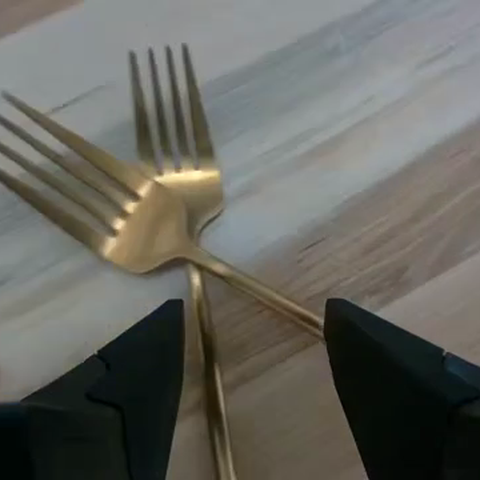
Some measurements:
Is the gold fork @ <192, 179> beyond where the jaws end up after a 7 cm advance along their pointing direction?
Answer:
Nope
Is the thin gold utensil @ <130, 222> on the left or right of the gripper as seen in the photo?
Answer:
The answer is left.
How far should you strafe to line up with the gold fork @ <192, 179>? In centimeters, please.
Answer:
1.8 cm left, more or less.
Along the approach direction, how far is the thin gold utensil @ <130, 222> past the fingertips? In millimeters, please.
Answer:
That'd be 29 mm.
